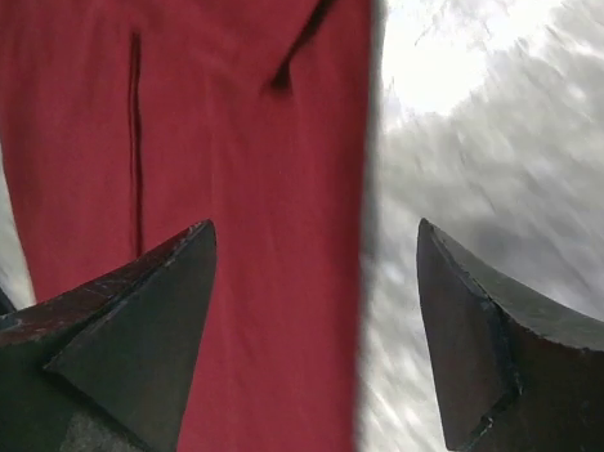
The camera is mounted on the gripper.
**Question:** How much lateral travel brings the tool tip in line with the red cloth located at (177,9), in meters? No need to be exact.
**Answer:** left: 0.05

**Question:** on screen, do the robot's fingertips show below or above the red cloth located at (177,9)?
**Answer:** below

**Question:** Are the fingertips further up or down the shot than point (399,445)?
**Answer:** up

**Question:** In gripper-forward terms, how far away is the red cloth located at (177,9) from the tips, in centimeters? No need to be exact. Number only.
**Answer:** 9

